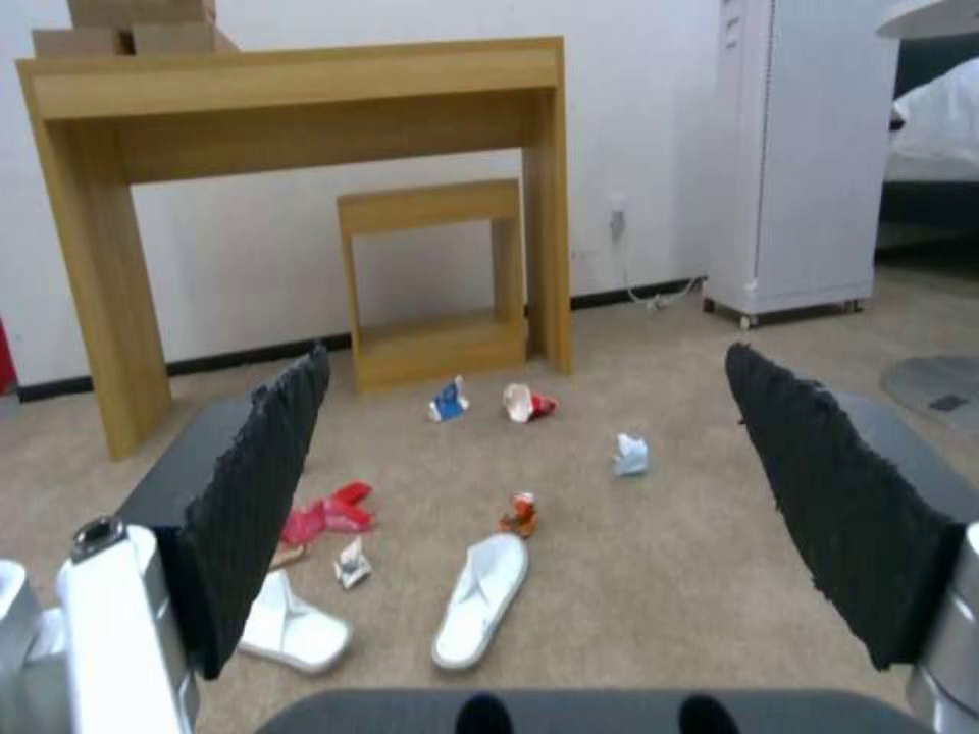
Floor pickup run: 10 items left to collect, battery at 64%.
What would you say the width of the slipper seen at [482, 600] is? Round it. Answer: Approximately 0.09m
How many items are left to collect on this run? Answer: There are 10 items left to collect.
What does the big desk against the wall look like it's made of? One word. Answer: Wood
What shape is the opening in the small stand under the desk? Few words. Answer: Roughly rectangular
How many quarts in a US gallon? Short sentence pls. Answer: There are 4 quarts in a US gallon.
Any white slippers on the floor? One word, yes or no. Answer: Yes
